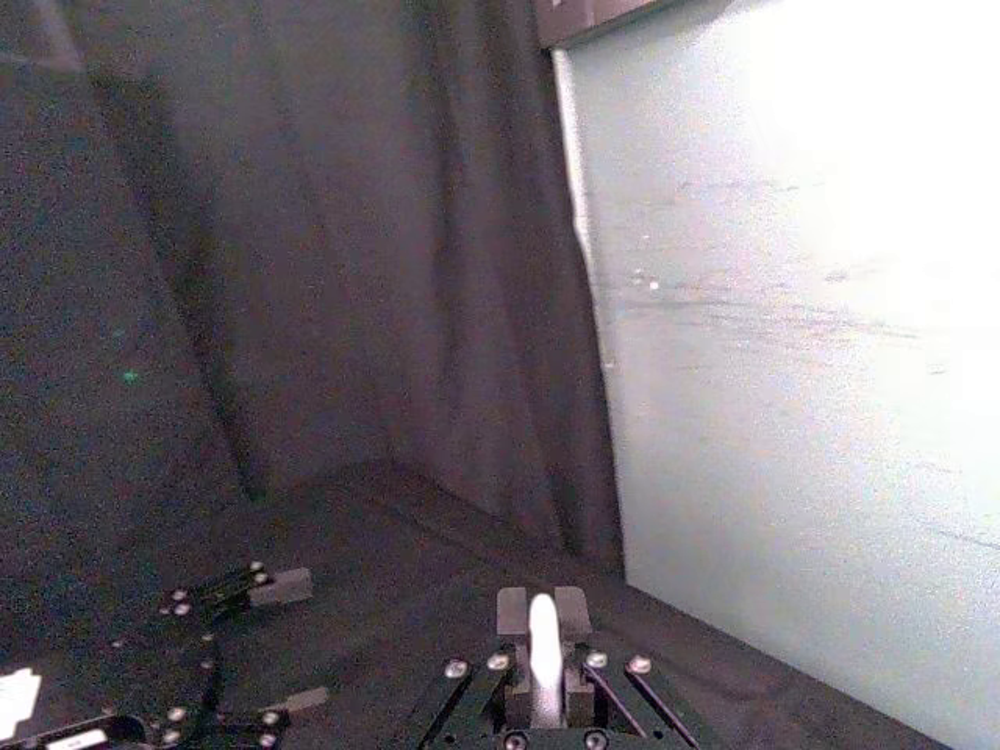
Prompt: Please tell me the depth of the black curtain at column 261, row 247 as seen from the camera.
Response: 71.7 cm

